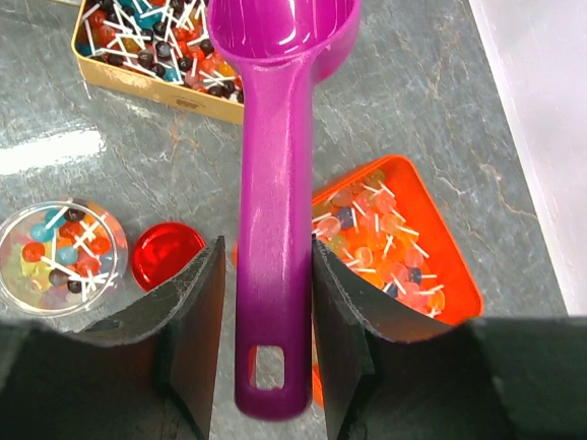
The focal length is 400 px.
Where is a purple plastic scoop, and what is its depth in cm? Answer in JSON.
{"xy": [284, 15], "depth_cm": 17.0}
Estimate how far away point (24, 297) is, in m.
0.27
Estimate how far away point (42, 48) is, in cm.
33.5
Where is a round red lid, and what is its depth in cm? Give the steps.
Position in the image: (169, 244)
Endpoints: (134, 274), (190, 227)
Size in the image = sqrt((190 - 134)^2 + (274 - 227)^2) = 73 px
Real size: about 6.1 cm
Distance from the camera = focal length * real size / size in the image = 400 * 6.1 / 73 = 33.4 cm
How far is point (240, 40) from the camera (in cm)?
16.3
